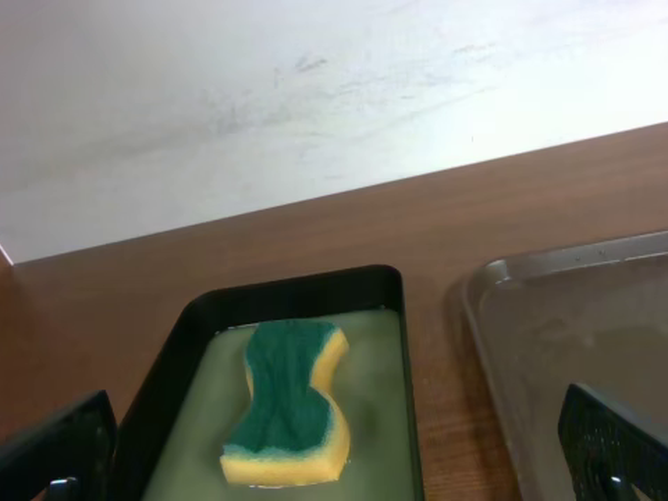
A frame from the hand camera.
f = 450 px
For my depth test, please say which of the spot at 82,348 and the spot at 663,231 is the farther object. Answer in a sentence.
That would be the spot at 82,348.

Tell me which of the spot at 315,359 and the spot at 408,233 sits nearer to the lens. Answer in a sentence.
The spot at 315,359 is nearer.

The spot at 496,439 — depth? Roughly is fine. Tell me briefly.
Depth: 26 cm.

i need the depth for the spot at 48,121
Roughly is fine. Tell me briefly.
Depth: 60 cm.

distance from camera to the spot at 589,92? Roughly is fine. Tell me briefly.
Depth: 56 cm.

